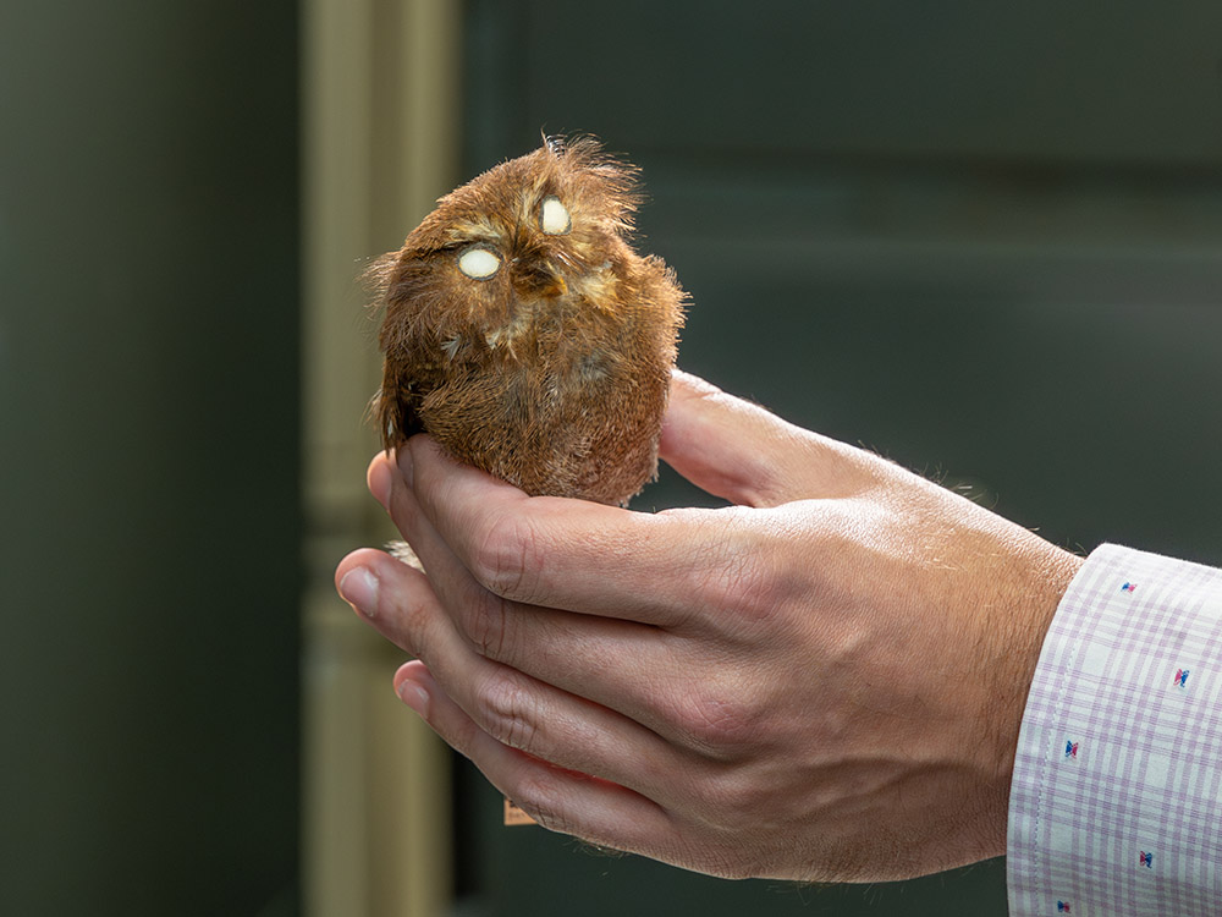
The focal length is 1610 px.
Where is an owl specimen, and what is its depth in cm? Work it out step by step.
Pixel: (530, 328)
Edge pixels: (519, 159), (545, 493)
Span in the image = sqrt((545 - 519)^2 + (493 - 159)^2) = 335 px
Actual span: about 8.4 cm
Depth = focal length * actual span / span in the image = 1610 * 8.4 / 335 = 40.4 cm
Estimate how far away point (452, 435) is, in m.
0.411
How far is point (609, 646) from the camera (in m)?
0.425
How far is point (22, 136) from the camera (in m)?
0.497
